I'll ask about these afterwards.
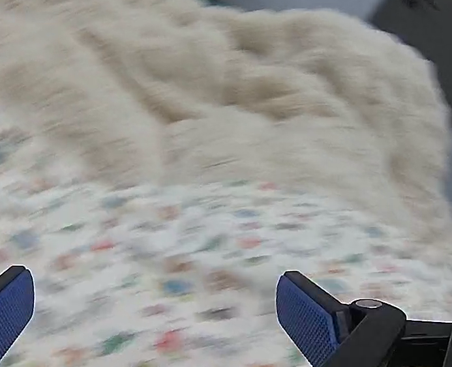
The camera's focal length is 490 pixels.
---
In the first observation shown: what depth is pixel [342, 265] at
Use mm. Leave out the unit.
380
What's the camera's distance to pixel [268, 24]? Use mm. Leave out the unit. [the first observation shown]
767
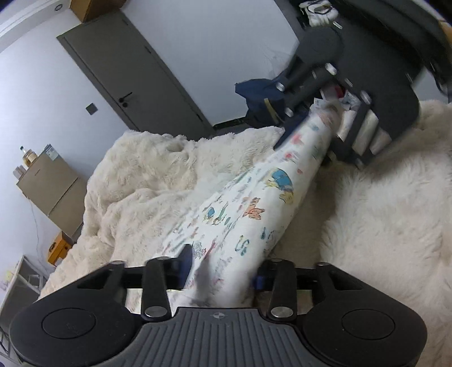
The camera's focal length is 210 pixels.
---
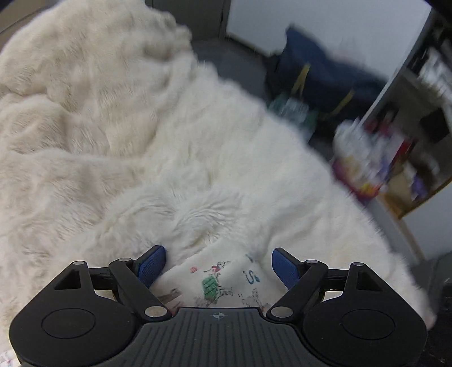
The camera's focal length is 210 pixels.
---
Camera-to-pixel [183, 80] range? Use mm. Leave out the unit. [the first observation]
682
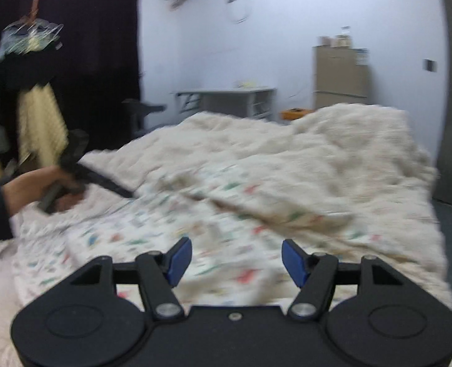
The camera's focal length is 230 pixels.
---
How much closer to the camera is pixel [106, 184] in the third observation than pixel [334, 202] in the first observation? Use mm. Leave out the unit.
292
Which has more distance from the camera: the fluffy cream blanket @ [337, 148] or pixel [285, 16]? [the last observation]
pixel [285, 16]
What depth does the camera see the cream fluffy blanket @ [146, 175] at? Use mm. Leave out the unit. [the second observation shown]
625
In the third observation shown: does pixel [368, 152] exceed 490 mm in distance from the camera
yes
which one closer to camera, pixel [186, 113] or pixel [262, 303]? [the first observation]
pixel [262, 303]
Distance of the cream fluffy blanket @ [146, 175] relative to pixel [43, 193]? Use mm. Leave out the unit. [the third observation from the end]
1099
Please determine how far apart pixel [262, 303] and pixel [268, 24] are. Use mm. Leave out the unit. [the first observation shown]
557
